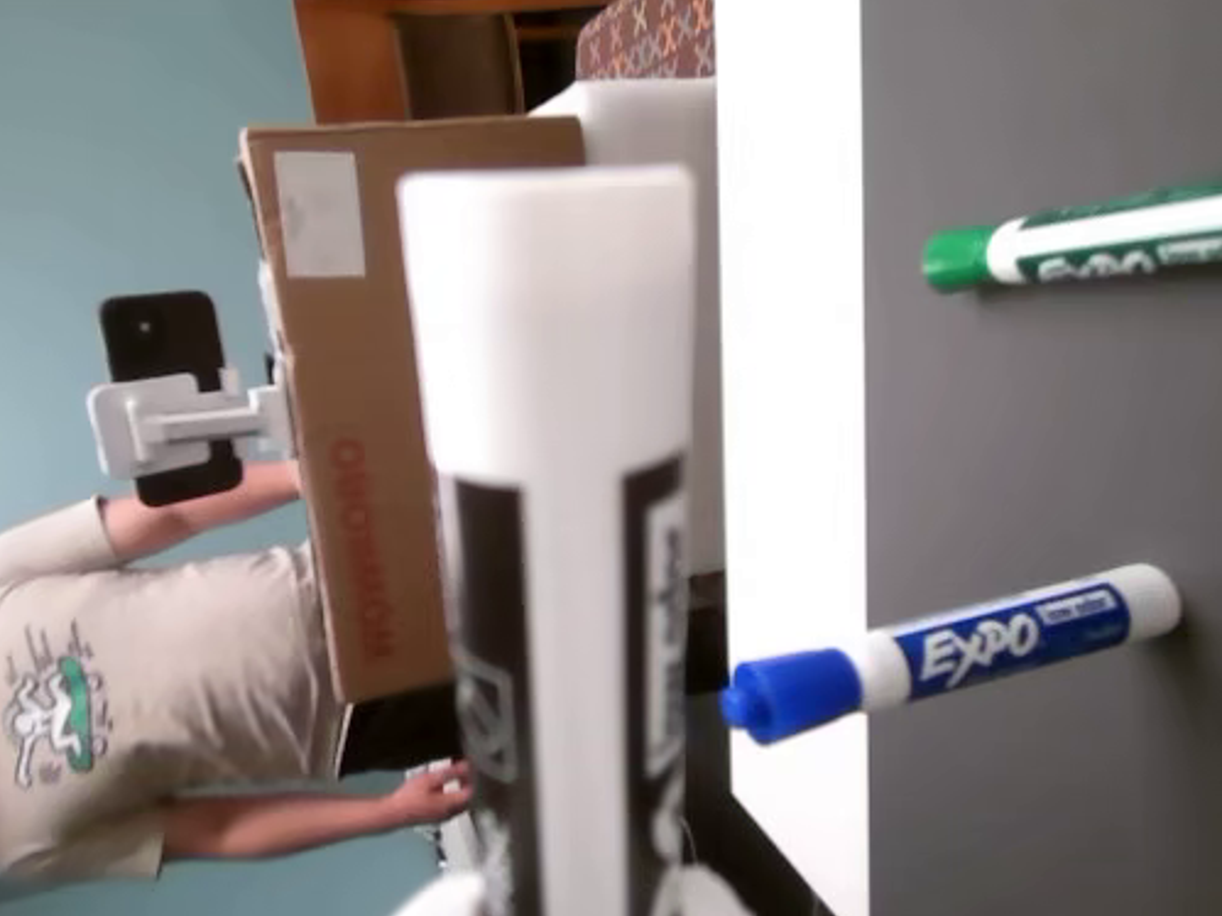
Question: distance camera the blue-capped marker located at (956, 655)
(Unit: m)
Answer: The camera is 0.186 m from the blue-capped marker located at (956, 655).

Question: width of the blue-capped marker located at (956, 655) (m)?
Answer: Close to 0.015 m.

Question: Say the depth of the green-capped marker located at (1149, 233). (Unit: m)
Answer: Roughly 0.185 m from the viewpoint.

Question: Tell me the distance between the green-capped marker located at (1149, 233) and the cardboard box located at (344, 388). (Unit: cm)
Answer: Approximately 49.8 cm.

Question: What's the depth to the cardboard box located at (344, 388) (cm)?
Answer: 58.7 cm from the camera.

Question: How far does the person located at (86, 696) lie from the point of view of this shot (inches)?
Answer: Maybe 39.2 in.

